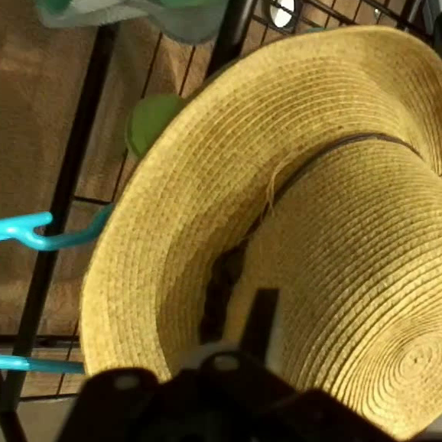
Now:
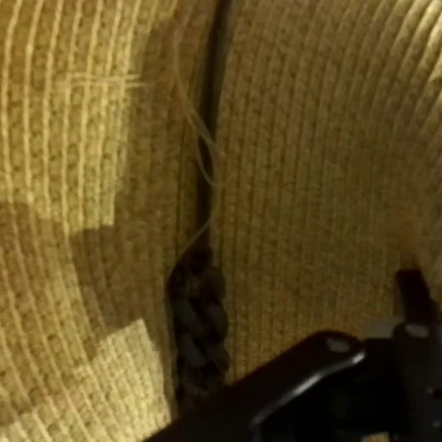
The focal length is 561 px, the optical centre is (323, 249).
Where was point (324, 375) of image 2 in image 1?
on the gripper
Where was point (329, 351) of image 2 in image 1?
on the gripper
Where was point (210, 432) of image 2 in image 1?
on the gripper
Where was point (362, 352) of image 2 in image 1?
on the gripper
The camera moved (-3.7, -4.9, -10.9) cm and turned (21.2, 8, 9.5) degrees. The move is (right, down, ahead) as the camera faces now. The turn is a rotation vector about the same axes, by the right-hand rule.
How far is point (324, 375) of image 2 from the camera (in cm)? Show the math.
In image 1: it moves with the camera, so can't triangulate
Depth ≈ 11.0 cm
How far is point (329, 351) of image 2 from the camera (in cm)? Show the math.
In image 1: it moves with the camera, so can't triangulate
Depth ≈ 11.7 cm
